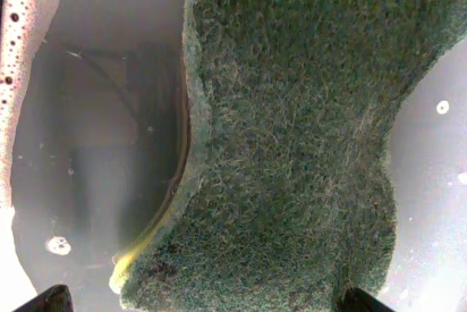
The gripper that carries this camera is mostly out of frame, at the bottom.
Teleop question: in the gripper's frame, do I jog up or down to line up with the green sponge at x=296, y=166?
up
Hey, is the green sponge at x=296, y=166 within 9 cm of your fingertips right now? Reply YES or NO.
YES
